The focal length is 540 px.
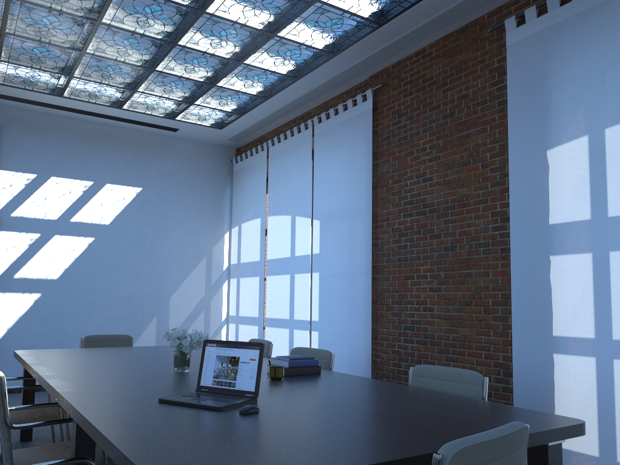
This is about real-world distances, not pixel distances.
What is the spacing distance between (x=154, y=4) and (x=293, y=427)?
436cm

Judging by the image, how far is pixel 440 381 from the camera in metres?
3.19

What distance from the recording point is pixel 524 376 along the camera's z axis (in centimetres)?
434

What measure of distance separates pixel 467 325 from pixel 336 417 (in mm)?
2995

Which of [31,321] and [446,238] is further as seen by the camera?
[31,321]

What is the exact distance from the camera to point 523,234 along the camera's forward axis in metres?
4.43

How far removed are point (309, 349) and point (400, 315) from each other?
161 cm

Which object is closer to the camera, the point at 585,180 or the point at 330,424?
the point at 330,424

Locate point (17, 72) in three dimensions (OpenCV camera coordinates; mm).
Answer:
(-3543, -2190, 6494)

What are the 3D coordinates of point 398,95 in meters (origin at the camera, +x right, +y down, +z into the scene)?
(0.98, -1.75, 5.94)

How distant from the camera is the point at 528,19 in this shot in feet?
14.8

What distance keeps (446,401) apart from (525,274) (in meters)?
2.10

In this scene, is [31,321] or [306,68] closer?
[306,68]

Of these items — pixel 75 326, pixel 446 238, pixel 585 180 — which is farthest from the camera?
pixel 75 326

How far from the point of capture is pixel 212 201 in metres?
9.19

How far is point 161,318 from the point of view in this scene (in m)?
8.57

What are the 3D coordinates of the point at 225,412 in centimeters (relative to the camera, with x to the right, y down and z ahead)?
(-37, 69, 235)

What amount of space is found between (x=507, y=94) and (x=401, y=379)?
298 centimetres

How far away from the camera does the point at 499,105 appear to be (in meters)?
4.80

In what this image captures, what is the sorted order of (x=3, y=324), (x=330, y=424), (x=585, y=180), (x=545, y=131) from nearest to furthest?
(x=330, y=424), (x=585, y=180), (x=545, y=131), (x=3, y=324)

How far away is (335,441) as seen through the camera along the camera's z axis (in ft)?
6.16

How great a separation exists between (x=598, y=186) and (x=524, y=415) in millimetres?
2281

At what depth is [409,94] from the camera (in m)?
5.80
